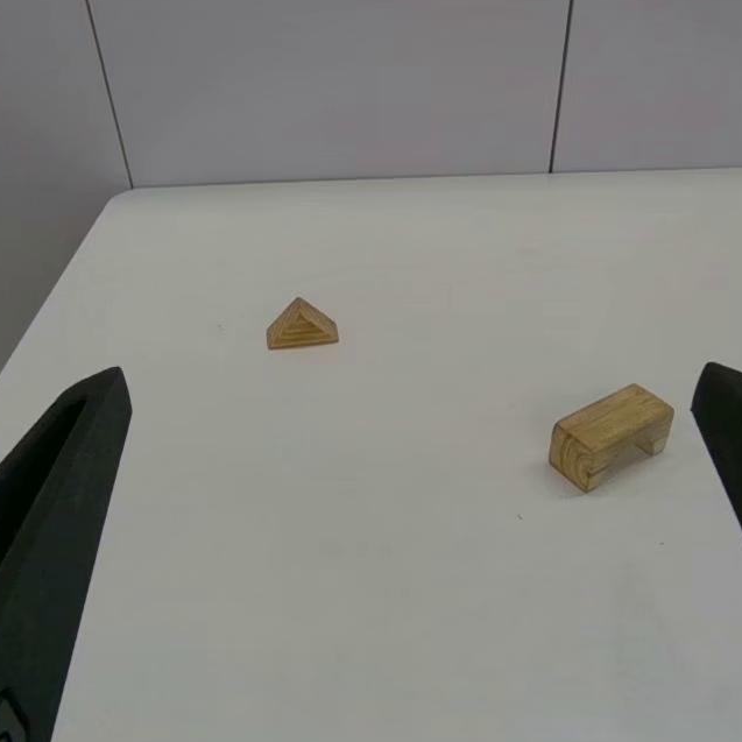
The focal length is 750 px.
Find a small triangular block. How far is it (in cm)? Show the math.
Position in the image: (302, 327)
Opposite edges: (269, 325), (330, 318)
Size in the image = sqrt((330 - 269)**2 + (325 - 318)**2) = 61 px
True size ~ 4.1 cm
Depth = focal length * true size / size in the image = 750 * 4.1 / 61 = 50.4 cm
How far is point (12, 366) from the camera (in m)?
0.50
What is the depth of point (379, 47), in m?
0.64
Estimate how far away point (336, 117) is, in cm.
67.7
